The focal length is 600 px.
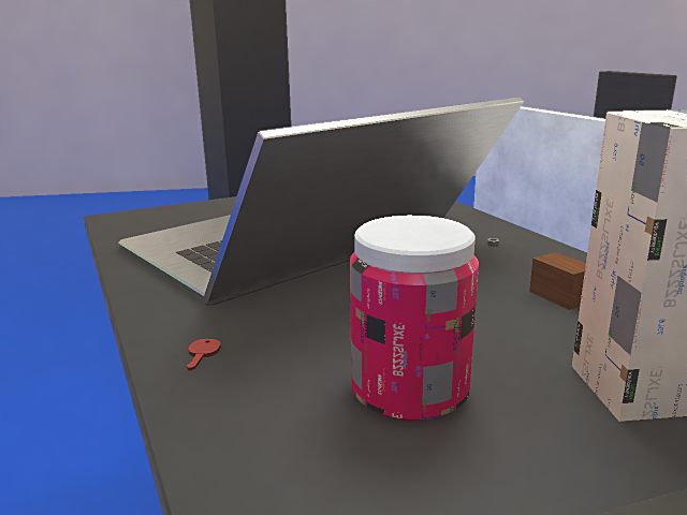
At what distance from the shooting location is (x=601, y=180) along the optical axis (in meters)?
0.408

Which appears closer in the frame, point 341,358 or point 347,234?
point 341,358

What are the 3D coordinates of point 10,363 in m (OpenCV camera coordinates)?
(-1.002, 0.318, 1.820)

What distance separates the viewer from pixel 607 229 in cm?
40.3

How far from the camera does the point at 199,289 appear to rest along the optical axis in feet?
1.934

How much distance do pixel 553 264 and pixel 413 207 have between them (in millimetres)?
175

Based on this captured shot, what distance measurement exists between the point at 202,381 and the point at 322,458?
0.426ft

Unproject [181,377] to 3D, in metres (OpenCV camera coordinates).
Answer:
(-0.124, 0.092, 0.462)

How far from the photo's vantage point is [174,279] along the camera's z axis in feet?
2.045

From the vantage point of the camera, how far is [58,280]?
7.949ft

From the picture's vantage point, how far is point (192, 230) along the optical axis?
765 millimetres

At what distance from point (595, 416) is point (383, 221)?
0.196 meters

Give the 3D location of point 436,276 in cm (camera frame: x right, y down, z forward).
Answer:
(5.7, 1.1, 36.6)

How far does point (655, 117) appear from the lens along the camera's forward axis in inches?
14.49

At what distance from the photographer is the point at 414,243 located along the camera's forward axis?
375 millimetres

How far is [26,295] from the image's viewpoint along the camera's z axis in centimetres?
228.9

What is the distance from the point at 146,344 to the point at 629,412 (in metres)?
0.376

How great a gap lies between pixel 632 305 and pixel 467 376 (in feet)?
0.377

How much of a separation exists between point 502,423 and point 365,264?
5.60 inches
